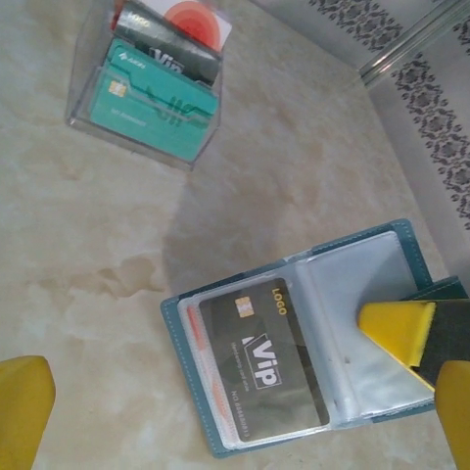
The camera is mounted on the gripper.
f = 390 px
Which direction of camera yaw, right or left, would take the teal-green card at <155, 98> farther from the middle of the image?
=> right
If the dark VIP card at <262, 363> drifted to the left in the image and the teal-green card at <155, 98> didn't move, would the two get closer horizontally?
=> yes
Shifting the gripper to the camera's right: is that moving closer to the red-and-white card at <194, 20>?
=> no
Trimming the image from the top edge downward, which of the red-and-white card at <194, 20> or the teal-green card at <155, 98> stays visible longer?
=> the teal-green card
